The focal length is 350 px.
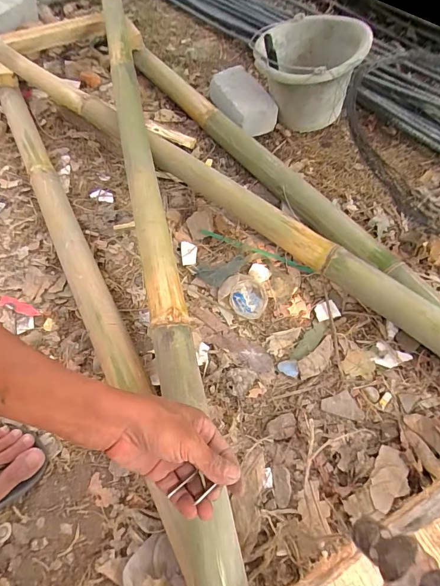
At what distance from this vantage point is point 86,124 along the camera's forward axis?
82.9cm

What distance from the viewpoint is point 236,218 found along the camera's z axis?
712 millimetres

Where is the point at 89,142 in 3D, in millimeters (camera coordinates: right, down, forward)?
(-326, -375, 866)

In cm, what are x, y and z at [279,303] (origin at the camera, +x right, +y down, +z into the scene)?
(10.7, 1.9, 62.7)

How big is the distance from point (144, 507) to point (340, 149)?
81.7 cm

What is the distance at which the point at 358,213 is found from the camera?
2.403ft

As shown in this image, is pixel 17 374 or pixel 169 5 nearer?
pixel 17 374

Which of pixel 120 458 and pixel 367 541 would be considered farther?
pixel 120 458

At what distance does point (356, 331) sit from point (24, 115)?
0.933 metres

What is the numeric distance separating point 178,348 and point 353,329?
31.3 cm

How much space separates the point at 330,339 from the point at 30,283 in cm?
54.9

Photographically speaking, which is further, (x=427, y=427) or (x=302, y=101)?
(x=302, y=101)

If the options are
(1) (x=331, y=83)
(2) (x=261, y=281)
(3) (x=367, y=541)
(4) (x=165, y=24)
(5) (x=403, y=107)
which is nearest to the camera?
(3) (x=367, y=541)

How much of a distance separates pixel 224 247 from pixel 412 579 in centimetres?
55.2

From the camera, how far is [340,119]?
83.2 cm

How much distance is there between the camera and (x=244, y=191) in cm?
64.5

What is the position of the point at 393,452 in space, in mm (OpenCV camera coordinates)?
(240, 221, 481)

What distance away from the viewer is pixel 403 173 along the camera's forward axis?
0.782 metres

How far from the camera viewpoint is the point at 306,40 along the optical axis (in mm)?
842

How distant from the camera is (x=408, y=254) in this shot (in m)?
0.678

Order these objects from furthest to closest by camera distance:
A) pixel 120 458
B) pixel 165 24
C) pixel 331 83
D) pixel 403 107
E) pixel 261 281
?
pixel 165 24 > pixel 403 107 > pixel 331 83 > pixel 261 281 > pixel 120 458

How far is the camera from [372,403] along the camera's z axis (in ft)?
1.713

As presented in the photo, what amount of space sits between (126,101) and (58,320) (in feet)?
1.763
